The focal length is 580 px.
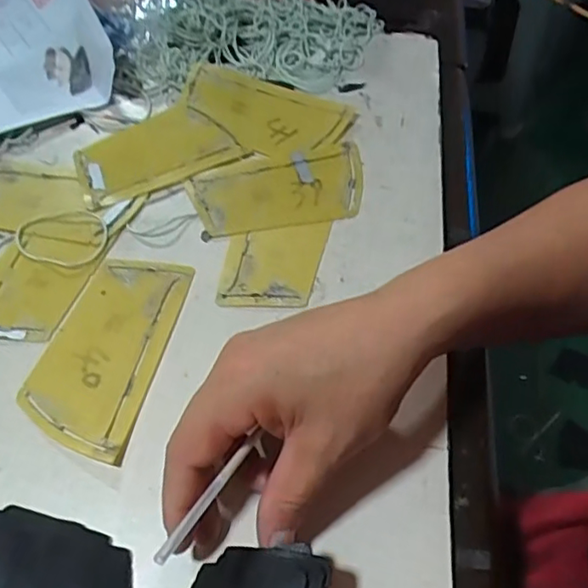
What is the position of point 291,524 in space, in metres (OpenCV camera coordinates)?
(-0.001, 0.100, 0.252)

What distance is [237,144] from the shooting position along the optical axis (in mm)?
415

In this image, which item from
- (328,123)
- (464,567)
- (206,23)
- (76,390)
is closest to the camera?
(464,567)

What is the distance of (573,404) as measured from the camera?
1.084 metres

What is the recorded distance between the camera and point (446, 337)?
25.7cm

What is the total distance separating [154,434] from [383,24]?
0.394 meters

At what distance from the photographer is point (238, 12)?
484 mm

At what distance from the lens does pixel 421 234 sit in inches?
14.88

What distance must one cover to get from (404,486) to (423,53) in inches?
14.02

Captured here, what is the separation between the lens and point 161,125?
42.2 centimetres

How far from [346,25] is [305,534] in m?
0.399

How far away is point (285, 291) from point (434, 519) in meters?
0.151

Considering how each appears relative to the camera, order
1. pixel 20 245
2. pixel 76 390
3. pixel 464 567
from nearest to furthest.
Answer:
1. pixel 464 567
2. pixel 76 390
3. pixel 20 245

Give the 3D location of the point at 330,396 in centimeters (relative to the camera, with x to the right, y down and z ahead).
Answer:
(1.5, 4.2, 23.9)

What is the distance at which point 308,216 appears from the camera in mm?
387

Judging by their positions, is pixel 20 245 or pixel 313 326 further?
pixel 20 245

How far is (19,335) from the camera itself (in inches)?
13.09

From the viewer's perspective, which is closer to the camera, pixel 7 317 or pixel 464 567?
pixel 464 567

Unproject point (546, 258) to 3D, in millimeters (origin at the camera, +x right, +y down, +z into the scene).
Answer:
(122, -17, 280)

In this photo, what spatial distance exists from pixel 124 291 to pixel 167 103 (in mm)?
170

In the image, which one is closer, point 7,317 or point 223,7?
point 7,317

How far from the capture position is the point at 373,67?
47.7cm

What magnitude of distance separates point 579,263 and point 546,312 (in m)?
0.029
